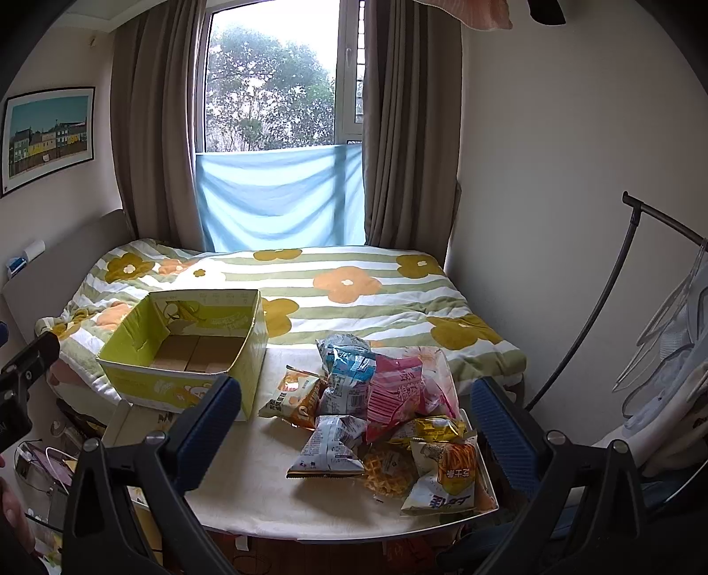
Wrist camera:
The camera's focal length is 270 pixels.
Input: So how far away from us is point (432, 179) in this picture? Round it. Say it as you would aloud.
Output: Fifty-five inches.
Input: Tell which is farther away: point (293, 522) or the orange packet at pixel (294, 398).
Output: The orange packet at pixel (294, 398).
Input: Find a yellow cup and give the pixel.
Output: Not in this picture.
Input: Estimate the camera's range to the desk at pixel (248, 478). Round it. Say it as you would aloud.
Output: Thirteen inches.
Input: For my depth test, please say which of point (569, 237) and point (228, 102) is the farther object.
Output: Point (228, 102).
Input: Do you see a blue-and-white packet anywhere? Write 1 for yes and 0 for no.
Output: 1
